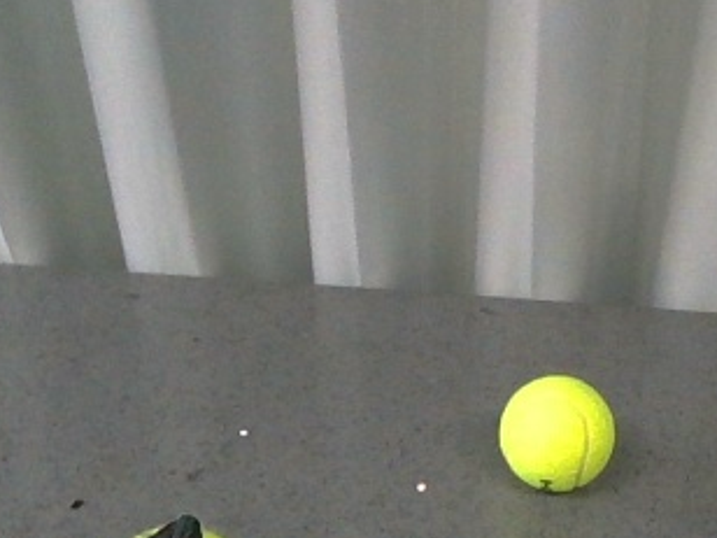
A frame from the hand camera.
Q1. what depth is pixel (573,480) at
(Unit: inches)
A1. 20.3 in, roughly.

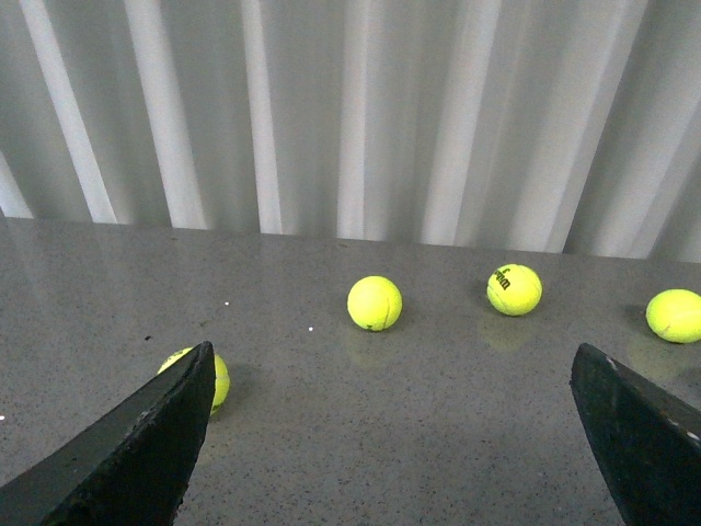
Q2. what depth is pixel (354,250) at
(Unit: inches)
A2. 29.0 in, roughly.

